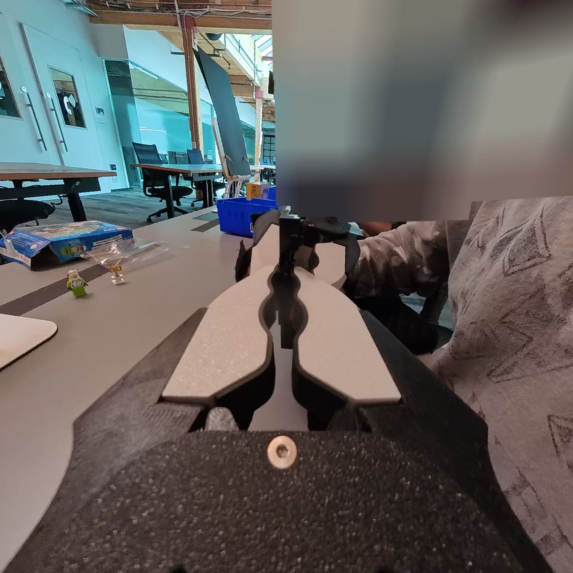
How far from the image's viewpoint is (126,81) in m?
4.906

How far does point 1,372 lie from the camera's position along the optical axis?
246mm

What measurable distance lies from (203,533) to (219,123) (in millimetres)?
1192

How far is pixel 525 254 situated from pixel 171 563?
0.655 ft

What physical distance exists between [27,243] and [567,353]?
28.68 inches

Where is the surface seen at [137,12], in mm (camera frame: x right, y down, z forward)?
(-2633, -4838, 4238)

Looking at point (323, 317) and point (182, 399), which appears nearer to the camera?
point (182, 399)

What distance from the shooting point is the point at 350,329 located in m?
0.085

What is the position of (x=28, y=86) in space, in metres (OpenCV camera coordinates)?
(-3.954, -3.071, 3.689)

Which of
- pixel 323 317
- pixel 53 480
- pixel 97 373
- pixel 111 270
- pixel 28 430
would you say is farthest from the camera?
pixel 111 270

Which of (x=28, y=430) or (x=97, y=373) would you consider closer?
(x=28, y=430)

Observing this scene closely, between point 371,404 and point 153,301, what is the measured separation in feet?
1.321

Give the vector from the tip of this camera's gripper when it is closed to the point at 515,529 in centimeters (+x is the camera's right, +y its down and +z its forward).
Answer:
(4.3, 5.3, -10.0)

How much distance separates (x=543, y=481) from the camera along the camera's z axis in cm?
13.4

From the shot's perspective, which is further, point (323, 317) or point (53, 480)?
point (53, 480)

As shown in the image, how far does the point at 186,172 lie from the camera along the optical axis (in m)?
2.870

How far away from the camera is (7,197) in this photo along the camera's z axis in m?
1.350

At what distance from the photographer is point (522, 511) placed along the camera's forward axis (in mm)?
144

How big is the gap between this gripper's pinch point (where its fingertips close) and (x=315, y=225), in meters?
0.092

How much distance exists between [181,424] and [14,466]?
234 millimetres

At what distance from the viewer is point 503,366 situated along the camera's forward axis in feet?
0.543

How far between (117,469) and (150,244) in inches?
22.64

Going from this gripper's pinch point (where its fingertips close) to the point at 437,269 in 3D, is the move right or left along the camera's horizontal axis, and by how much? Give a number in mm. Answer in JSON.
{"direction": "right", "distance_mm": 220}

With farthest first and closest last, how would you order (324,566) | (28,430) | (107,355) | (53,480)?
(107,355) > (28,430) > (53,480) > (324,566)

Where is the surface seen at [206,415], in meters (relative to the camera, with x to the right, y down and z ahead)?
(-0.020, 0.032, 0.060)

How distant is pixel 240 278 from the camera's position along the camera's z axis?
0.198 m

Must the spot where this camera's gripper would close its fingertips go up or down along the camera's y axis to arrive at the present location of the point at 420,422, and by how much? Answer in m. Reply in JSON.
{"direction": "down", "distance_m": 0.042}
